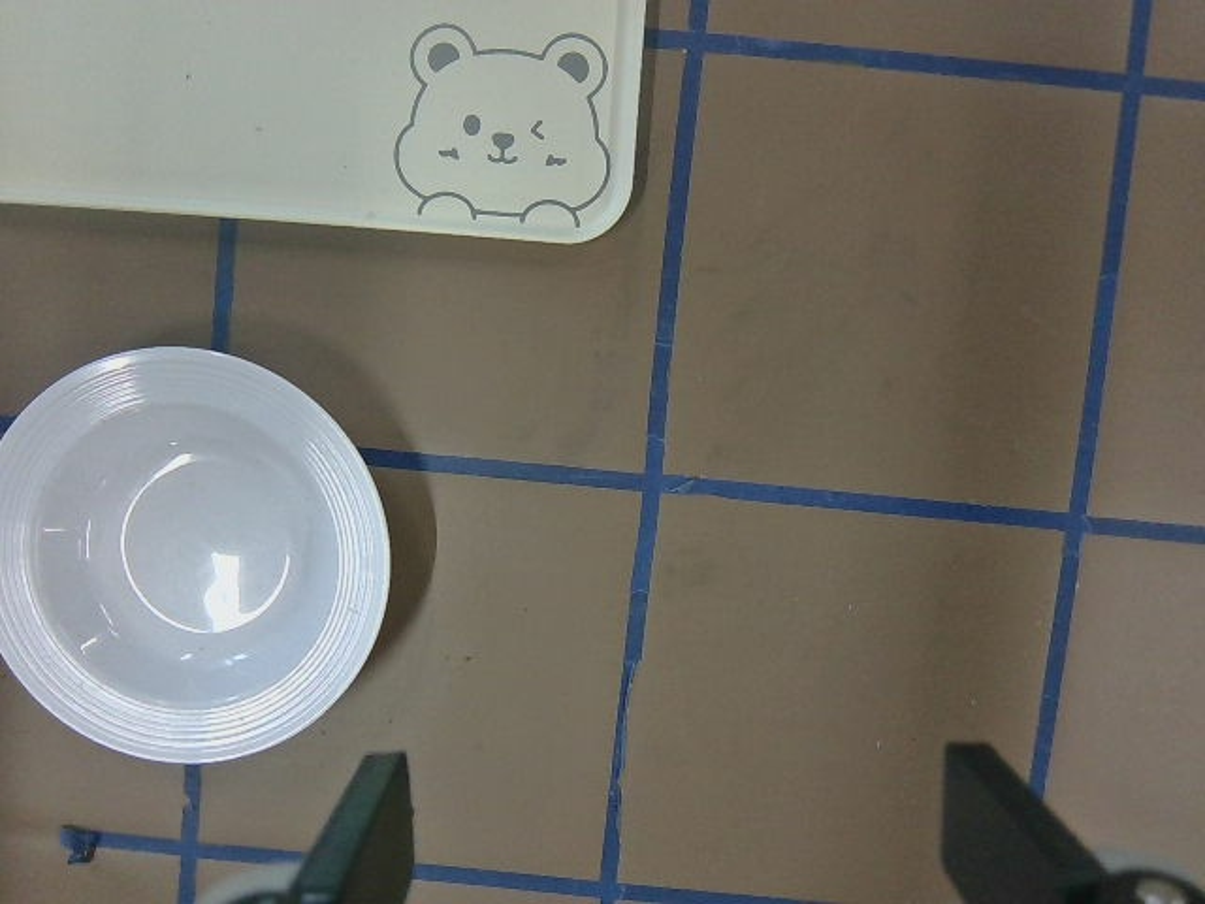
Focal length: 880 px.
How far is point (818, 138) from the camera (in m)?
0.474
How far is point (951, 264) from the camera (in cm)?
47.9
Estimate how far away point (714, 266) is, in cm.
48.0
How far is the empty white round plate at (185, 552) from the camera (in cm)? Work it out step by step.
True size ≈ 22.3 cm
Edges: (195, 349), (195, 763)
Size in pixels = 763 - 349 = 414 px
Distance from the camera = focal length × true size / size in pixels = 880 × 22.3 / 414 = 47.4 cm
